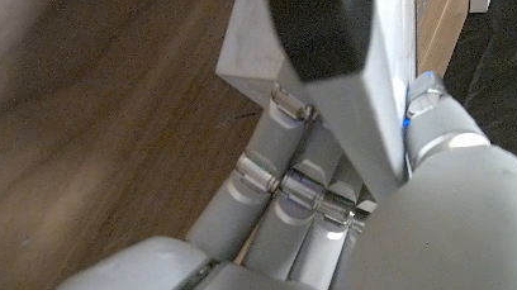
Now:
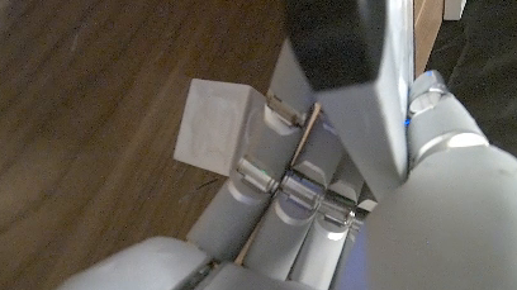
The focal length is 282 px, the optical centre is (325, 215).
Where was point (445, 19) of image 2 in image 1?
[471, 11]
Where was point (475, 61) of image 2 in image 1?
[504, 50]
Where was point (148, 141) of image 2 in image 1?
[187, 47]
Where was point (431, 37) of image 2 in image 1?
[456, 29]
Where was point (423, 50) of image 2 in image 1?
[447, 42]
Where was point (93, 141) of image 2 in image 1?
[130, 28]
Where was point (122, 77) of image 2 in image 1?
out of view
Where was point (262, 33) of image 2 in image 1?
out of view
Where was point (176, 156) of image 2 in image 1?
[214, 73]
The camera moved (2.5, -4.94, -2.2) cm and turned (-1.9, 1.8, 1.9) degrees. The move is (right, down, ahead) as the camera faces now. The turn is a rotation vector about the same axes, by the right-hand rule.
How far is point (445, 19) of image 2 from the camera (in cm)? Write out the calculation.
In image 1: (471, 11)
Lens distortion: small, but non-square pixels can throw off triangulation
Estimated depth ≈ 77.8 cm
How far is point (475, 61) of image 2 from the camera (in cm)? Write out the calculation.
In image 1: (504, 50)
Lens distortion: small, but non-square pixels can throw off triangulation
Estimated depth ≈ 70.1 cm
